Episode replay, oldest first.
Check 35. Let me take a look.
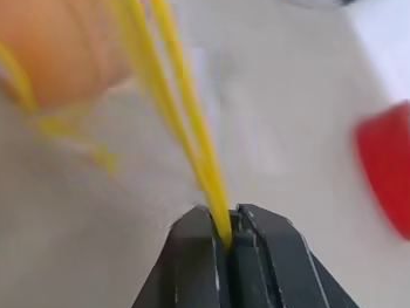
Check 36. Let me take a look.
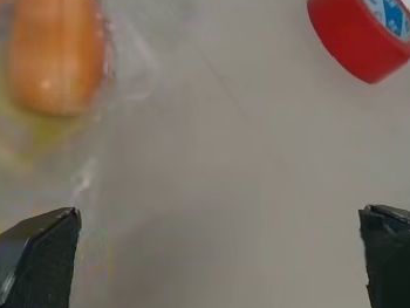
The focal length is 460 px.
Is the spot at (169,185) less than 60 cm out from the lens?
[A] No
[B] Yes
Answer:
[B] Yes
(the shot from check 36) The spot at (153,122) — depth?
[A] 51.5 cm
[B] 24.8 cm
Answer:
[B] 24.8 cm
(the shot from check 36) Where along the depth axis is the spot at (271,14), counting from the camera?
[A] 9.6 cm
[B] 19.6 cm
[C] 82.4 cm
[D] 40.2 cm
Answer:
[D] 40.2 cm
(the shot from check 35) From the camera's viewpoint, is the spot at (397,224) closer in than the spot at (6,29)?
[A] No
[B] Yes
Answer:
[A] No
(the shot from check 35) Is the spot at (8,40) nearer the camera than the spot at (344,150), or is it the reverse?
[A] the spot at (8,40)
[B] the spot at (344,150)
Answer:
[A] the spot at (8,40)
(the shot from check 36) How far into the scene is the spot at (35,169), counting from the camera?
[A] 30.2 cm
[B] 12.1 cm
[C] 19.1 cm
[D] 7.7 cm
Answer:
[C] 19.1 cm
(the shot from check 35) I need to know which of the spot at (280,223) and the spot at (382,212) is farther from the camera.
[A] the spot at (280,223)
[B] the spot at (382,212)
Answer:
[B] the spot at (382,212)
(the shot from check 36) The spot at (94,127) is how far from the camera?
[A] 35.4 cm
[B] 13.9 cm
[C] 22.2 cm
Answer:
[C] 22.2 cm
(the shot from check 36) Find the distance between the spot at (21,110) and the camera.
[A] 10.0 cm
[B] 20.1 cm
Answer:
[B] 20.1 cm
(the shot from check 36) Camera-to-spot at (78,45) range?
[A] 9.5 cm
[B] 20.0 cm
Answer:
[B] 20.0 cm
